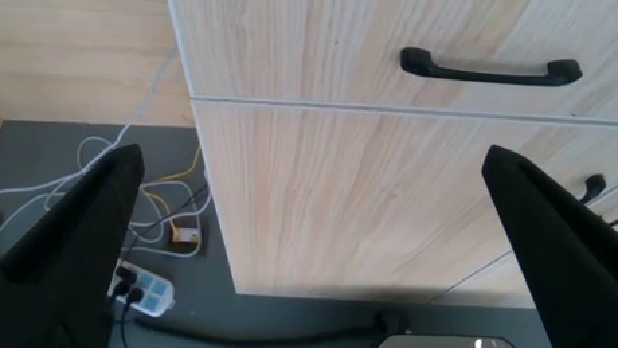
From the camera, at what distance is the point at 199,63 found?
33.4cm

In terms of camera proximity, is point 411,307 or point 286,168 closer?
point 286,168

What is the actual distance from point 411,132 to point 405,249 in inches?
12.79

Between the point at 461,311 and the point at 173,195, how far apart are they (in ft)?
2.384

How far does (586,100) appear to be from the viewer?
37.3 centimetres

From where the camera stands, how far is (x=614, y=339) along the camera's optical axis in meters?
0.083

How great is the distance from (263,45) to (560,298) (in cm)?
26.2

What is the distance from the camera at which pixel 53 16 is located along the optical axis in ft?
2.799

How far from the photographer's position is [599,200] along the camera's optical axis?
53.5 centimetres

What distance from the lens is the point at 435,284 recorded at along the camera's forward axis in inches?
34.21

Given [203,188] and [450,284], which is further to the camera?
[203,188]

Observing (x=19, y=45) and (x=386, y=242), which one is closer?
(x=386, y=242)

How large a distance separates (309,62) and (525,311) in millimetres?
977

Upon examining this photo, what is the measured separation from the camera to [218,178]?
1.633 ft

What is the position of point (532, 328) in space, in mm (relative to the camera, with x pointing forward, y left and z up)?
(1059, -510, -354)

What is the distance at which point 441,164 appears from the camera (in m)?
0.466

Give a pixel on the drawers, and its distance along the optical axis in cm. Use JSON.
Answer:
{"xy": [394, 195], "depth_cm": 53.3}

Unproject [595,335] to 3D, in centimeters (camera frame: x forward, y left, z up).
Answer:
(8.7, -5.3, -3.0)
